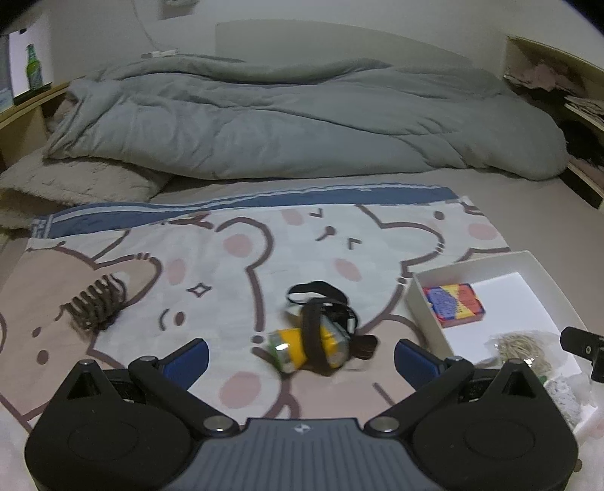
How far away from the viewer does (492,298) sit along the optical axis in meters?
0.386

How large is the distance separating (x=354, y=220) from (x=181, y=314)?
31.6cm

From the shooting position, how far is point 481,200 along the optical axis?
620mm

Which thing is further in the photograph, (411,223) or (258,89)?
(258,89)

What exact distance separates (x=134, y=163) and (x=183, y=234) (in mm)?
249

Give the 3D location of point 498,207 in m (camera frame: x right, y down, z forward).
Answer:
(0.518, -0.189, 0.605)

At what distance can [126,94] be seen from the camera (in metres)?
0.465

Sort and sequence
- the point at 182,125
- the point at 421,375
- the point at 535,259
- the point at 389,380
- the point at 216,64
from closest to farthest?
the point at 421,375, the point at 389,380, the point at 535,259, the point at 182,125, the point at 216,64

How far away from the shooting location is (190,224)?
45.1 cm

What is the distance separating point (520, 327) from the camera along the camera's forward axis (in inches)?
13.59

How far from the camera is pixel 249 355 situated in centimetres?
32.4

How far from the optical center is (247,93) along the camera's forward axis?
24.33 inches

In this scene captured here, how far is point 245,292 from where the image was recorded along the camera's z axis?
0.383m

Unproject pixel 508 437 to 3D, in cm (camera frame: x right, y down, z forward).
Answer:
(4.8, 3.7, 4.6)

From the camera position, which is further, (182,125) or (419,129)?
(419,129)

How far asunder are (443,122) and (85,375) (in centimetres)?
88.7

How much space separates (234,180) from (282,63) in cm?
49.0

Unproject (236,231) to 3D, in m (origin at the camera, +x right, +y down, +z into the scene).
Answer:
(-0.105, -0.076, 0.445)

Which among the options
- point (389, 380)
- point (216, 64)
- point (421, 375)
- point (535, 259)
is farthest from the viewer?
point (216, 64)

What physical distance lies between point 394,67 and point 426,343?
3.263 feet

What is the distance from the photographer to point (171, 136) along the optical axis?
497 mm

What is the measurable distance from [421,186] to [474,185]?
0.213 m
